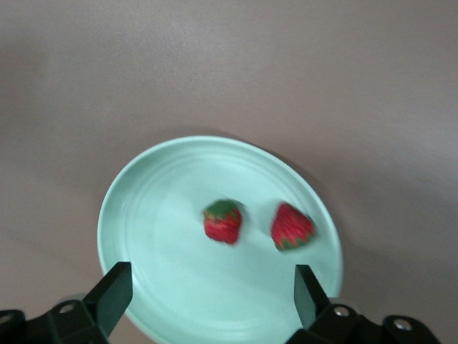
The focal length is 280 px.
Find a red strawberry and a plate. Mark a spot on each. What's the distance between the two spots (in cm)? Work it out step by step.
Red strawberry: at (293, 229), depth ≈ 19.8 cm
Plate: at (204, 290), depth ≈ 25.2 cm
Difference across the image ≈ 9.6 cm
Depth difference = 25.2 − 19.8 = 5.4 cm
Total distance = √(difference across the image² + depth difference²) = √(9.6² + 5.4²) = 11.0 cm
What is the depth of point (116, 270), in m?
0.137
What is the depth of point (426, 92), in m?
0.187
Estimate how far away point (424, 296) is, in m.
0.218
